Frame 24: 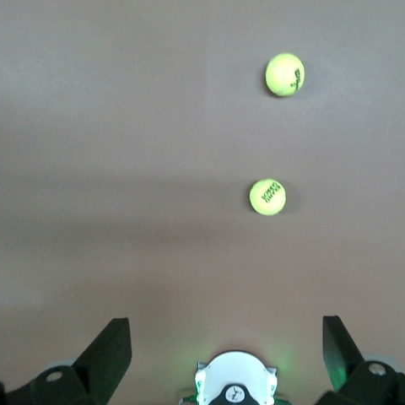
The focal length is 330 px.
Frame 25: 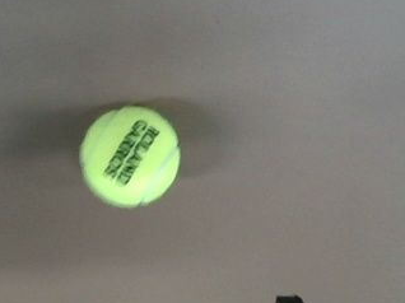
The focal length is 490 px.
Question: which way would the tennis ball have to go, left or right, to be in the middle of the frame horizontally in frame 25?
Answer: right

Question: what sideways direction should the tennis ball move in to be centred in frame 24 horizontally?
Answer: left

